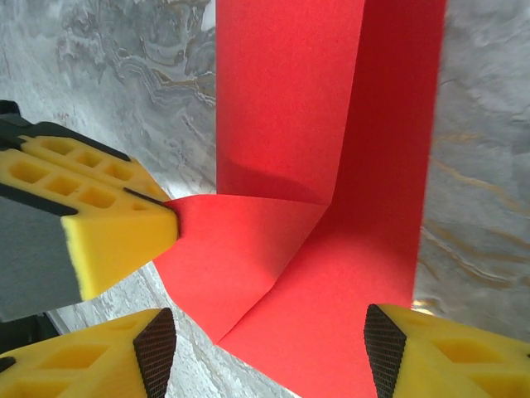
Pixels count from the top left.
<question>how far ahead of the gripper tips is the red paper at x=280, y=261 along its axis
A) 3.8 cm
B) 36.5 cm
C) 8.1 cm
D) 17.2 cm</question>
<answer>A)</answer>
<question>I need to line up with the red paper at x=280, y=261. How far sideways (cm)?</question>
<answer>0.5 cm right</answer>
